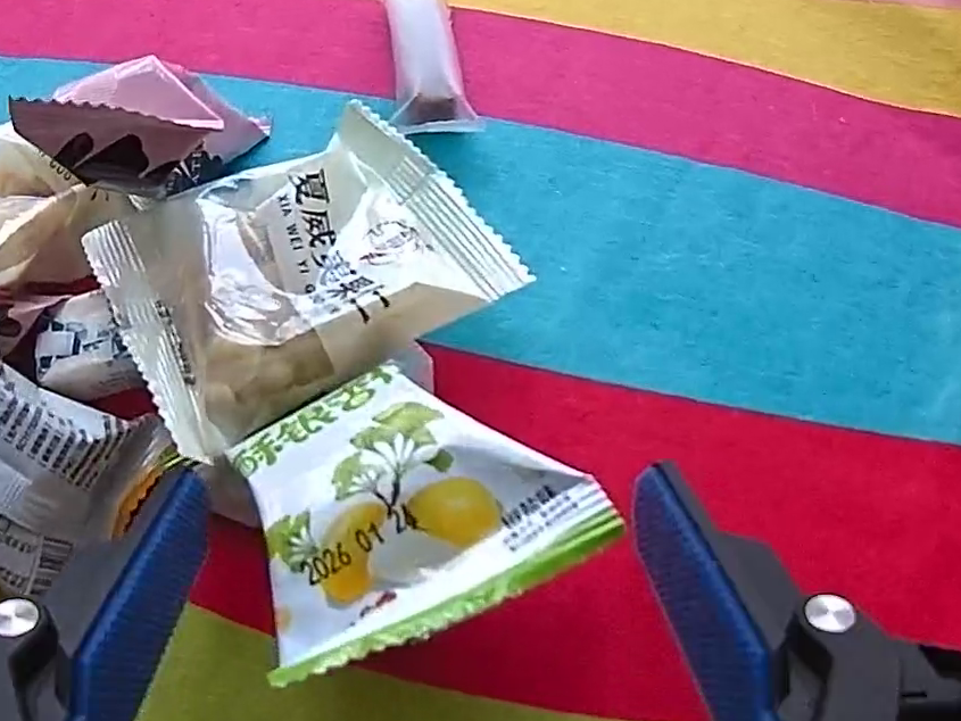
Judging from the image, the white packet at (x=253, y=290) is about 76 millimetres long.
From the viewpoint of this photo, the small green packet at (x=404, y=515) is 107 millimetres away.
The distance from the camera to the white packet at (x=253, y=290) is 134 millimetres.
